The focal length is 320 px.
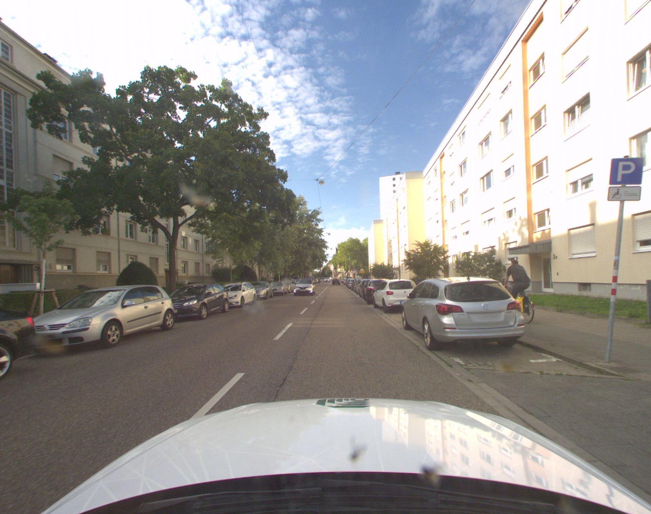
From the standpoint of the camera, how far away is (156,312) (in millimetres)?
9567

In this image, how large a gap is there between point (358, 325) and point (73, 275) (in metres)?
22.7

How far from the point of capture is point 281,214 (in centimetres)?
1974

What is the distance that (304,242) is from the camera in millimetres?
70160

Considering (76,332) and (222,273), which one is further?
(222,273)

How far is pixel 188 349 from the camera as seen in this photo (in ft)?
23.0

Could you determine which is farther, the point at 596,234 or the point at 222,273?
the point at 222,273

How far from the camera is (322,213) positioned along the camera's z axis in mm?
69719

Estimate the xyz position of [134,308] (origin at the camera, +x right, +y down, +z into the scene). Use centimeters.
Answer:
(-505, 135, 870)

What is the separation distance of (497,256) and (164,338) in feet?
71.9

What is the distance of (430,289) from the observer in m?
6.07

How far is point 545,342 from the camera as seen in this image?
20.9 ft

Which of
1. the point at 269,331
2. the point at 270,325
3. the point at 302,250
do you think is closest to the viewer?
the point at 269,331

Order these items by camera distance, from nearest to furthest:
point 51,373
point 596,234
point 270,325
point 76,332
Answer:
point 51,373 → point 76,332 → point 270,325 → point 596,234

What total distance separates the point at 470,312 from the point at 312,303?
1472 cm

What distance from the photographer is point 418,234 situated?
148 feet

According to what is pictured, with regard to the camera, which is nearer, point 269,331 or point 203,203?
point 269,331

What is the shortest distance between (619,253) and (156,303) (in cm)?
1653

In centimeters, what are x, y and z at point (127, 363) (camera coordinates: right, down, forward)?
(-361, 193, 595)

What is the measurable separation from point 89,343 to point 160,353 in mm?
2015

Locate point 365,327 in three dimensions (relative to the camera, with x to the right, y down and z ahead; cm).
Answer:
(126, 217, 995)

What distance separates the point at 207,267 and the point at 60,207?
3628 cm

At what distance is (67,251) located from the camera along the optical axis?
23149 millimetres
